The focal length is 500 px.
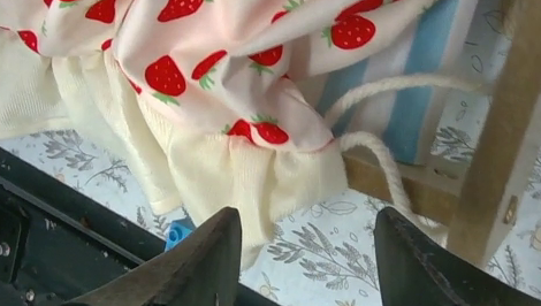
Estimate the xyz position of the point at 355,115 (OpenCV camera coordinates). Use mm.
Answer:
(36, -16, 207)

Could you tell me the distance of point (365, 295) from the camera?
0.32 metres

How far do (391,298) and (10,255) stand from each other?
1.601 ft

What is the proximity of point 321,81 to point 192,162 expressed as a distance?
2.48 inches

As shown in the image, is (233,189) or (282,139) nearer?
(282,139)

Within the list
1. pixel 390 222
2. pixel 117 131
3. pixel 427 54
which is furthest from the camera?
pixel 117 131

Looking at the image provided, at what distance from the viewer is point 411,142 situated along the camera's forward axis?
0.20 m

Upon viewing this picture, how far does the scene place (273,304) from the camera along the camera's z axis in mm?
363

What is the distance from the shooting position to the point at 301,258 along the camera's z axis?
346 millimetres

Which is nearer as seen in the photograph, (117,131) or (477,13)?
(117,131)

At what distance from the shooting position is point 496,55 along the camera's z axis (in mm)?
279

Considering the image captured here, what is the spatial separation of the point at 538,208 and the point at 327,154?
153 mm

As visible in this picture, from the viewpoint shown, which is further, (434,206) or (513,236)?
(513,236)

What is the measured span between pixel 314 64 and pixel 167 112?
5.9cm

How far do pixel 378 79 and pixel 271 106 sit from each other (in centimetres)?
5.3

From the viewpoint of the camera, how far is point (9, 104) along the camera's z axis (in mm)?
289

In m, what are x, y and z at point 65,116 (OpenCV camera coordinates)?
(-0.120, -0.021, 0.301)

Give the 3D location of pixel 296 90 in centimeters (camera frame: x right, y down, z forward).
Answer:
(1.0, -2.4, 18.9)

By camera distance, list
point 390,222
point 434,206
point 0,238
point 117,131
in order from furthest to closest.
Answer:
point 0,238 → point 117,131 → point 434,206 → point 390,222

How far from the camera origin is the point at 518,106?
0.14 metres

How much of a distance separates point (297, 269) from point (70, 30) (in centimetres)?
22.0

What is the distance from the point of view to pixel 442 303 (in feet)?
0.24

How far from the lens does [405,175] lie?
7.20 inches
